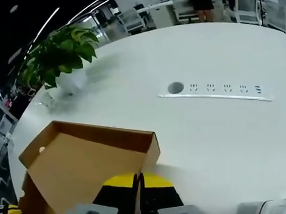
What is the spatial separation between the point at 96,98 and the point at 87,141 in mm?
232

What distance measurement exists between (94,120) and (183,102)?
25.1 cm

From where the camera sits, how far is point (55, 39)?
1.199 ft

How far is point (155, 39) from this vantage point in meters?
0.609

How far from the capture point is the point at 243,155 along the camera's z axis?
0.156 metres

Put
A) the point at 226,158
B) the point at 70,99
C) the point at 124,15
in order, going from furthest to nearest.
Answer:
the point at 124,15, the point at 70,99, the point at 226,158

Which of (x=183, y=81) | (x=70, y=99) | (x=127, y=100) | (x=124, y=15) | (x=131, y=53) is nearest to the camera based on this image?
(x=183, y=81)

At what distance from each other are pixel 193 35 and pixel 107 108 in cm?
50.1

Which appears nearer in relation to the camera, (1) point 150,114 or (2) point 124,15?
(1) point 150,114

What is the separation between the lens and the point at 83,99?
468mm

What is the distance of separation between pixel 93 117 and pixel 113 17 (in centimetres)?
563.2

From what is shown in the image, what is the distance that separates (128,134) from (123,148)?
34 mm

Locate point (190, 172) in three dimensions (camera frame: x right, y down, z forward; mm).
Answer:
(79, 106, 179)

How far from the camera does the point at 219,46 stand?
14.70 inches

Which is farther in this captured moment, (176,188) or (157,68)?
(157,68)

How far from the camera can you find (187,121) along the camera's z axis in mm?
246

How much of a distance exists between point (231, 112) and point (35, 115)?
3.404 ft

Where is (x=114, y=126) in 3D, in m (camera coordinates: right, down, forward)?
(-0.071, 0.047, 0.311)

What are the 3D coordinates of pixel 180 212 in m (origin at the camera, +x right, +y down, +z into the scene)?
(0.021, 0.055, 0.048)

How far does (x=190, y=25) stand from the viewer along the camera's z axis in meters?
0.600

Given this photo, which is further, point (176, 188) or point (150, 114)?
point (150, 114)

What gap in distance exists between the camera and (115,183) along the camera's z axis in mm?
81

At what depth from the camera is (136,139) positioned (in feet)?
0.532
